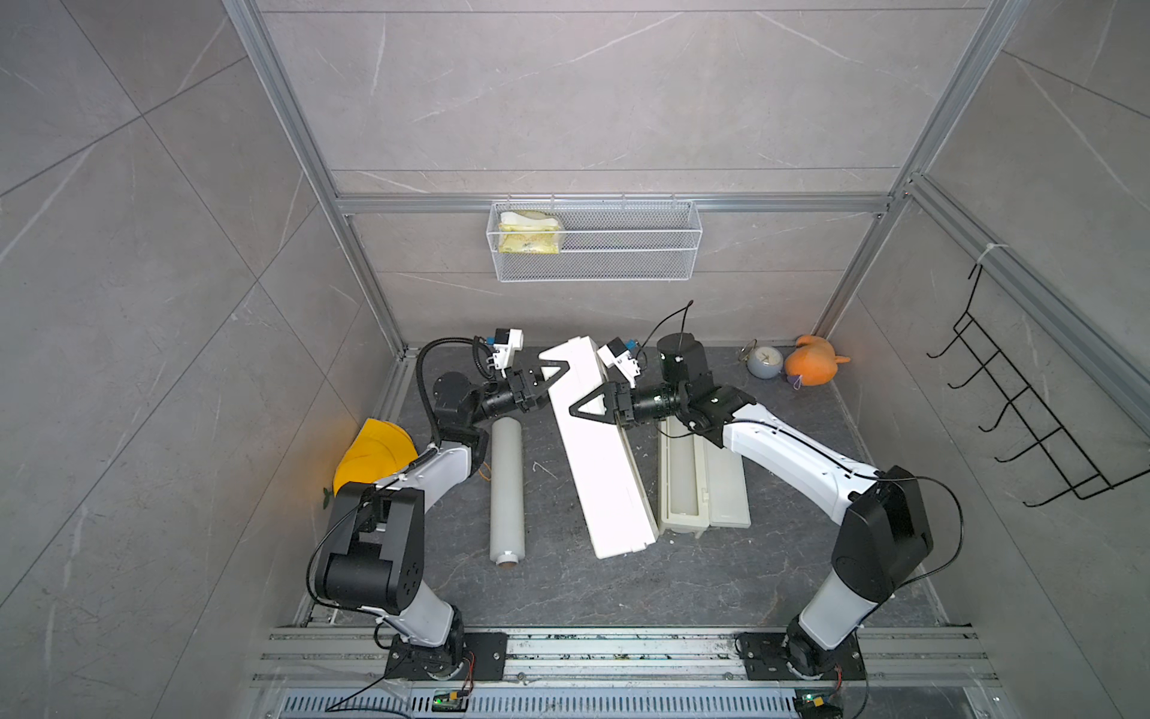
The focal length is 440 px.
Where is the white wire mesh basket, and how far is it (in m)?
(551, 241), 0.878 m
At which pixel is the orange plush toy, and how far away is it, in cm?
(814, 360), 109.0 cm
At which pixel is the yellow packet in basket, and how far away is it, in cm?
(538, 233), 88.3 cm
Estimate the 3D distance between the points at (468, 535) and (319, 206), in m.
0.75
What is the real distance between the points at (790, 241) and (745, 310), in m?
0.21
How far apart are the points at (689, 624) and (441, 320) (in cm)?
94.3
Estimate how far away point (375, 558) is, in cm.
46.6
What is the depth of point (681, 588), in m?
0.83
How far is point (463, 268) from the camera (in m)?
1.07
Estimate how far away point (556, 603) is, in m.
0.81
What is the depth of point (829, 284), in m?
1.11
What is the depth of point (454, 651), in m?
0.67
